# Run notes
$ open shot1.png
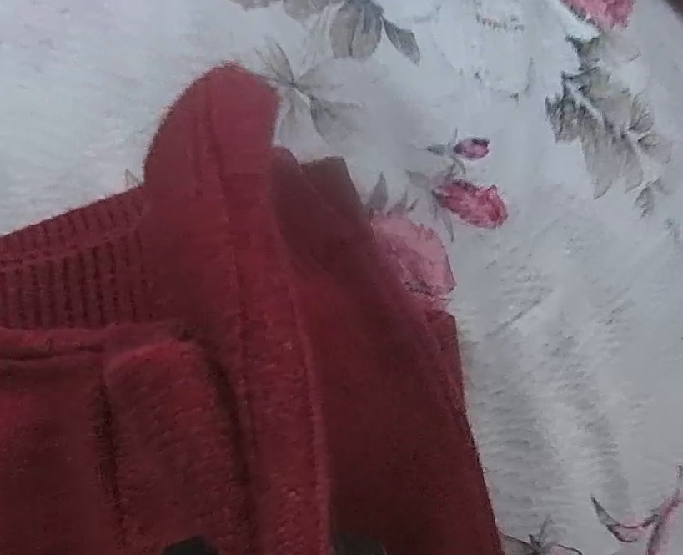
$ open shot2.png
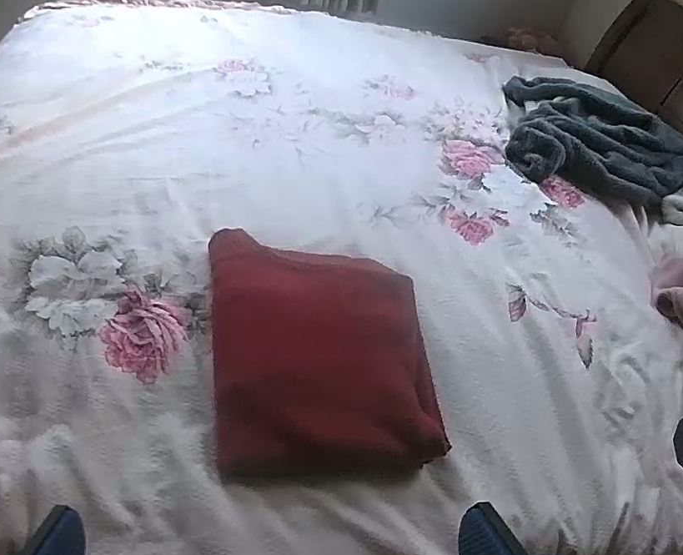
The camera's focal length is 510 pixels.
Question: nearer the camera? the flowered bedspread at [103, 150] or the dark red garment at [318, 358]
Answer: It looks like the dark red garment is nearer.

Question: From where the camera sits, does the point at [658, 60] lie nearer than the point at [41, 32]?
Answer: No

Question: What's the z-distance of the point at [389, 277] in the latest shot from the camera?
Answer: Close to 64.4 centimetres.

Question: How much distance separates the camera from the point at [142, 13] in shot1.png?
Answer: About 23.4 centimetres.

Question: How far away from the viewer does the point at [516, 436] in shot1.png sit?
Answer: It's about 23.5 centimetres away.

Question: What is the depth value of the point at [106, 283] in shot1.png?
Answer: Looks like 17.3 centimetres.

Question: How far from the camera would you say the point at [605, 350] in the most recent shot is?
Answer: I'd say 71.4 centimetres.

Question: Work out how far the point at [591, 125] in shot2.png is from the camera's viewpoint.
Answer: 112.9 centimetres, roughly.

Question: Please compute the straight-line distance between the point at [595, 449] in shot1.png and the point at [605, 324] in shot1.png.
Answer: Around 6.9 centimetres.

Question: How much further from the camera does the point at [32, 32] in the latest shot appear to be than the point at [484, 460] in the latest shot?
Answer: Roughly 59.7 centimetres farther from the camera.

